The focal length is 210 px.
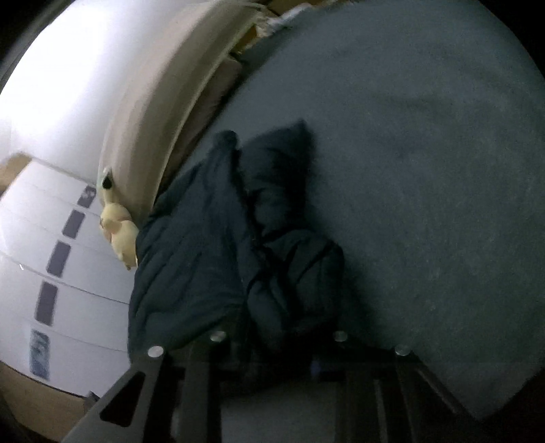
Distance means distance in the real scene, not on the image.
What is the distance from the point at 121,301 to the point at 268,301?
159.8cm

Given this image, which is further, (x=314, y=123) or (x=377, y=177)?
(x=314, y=123)

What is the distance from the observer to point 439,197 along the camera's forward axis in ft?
0.292

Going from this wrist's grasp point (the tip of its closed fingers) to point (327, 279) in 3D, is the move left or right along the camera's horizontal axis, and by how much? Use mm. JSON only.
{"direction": "right", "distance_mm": 26}

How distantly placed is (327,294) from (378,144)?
4.55 inches

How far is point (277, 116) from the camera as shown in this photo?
10.72 inches

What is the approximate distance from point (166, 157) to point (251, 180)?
0.692 metres

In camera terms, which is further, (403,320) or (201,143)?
(201,143)

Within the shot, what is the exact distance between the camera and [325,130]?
17.9cm

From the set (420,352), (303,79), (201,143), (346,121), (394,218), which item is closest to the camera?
(420,352)

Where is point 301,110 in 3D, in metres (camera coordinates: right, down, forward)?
(0.032, -0.167, 0.230)

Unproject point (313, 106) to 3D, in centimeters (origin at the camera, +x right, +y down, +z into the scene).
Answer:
(4.5, -16.3, 21.3)

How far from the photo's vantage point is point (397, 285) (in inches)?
3.78

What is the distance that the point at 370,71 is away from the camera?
0.158 meters

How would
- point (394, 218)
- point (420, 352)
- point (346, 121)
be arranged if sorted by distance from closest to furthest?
point (420, 352) < point (394, 218) < point (346, 121)

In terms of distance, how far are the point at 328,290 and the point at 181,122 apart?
73.9 centimetres

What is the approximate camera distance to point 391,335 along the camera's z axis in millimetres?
89

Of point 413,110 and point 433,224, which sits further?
point 413,110

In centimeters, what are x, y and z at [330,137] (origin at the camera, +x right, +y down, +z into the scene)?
(4.9, -9.5, 17.1)

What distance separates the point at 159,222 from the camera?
0.296 m

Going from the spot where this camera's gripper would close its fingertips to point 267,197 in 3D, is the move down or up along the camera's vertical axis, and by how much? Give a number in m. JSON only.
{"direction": "up", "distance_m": 0.067}

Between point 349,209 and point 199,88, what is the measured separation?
26.57 inches

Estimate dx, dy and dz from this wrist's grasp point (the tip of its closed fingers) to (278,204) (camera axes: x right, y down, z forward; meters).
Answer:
(0.000, -0.061, 0.015)

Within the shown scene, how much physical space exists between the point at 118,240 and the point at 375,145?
0.876 m

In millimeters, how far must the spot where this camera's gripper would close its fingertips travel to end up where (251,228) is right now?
48

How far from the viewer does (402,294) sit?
0.092m

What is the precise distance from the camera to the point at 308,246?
0.392 feet
